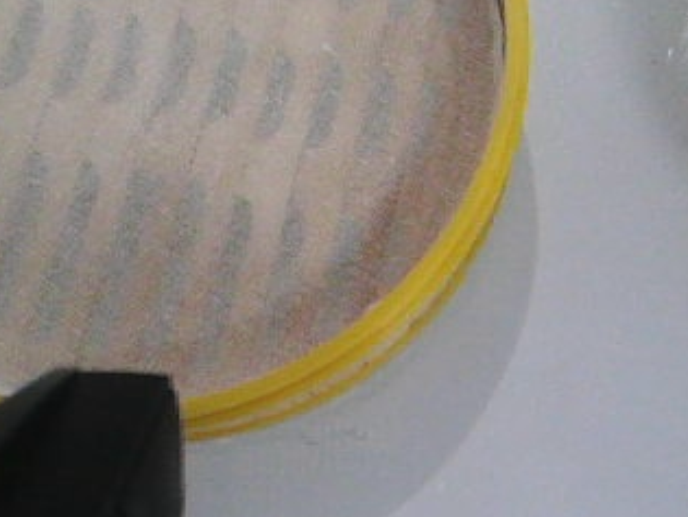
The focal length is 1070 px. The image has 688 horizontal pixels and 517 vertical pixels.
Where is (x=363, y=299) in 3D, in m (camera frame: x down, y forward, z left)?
(0.012, 0.318, -0.006)

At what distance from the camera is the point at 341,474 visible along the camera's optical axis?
33.6cm

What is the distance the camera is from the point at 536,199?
35.2 centimetres

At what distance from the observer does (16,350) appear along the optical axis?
322mm

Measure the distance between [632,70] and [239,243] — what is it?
0.146 m

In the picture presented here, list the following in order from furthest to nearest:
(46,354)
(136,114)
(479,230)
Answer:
(136,114)
(46,354)
(479,230)

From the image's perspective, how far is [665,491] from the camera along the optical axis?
0.328m

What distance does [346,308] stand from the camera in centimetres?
31.9

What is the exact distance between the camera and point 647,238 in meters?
0.346

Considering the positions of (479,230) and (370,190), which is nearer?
(479,230)

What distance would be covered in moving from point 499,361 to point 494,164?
8.1cm

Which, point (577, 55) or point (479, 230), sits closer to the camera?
point (479, 230)

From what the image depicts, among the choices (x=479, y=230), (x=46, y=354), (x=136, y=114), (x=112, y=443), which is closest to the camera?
(x=112, y=443)

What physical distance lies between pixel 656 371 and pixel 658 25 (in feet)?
0.397

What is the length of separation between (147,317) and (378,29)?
0.114 m

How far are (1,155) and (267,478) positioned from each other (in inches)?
5.05

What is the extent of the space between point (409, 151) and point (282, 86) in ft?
0.155

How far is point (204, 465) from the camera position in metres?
0.340

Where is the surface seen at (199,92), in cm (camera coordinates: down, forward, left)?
(-5.3, 34.5, 4.5)

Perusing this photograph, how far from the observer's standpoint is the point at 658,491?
32.8cm

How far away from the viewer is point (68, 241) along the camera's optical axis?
334 mm

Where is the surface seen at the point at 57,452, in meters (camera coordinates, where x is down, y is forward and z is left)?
(0.017, 0.102, 0.026)

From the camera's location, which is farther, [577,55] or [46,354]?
[577,55]
